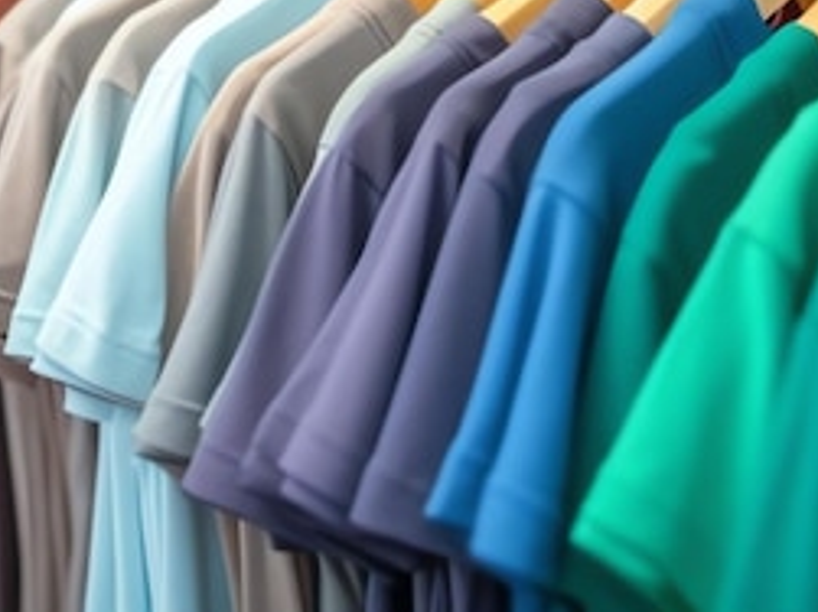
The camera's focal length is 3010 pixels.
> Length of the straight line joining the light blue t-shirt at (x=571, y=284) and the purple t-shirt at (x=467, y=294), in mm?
73 mm
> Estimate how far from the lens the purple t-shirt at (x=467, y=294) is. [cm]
152.7 cm
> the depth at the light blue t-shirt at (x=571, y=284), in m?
1.476 m
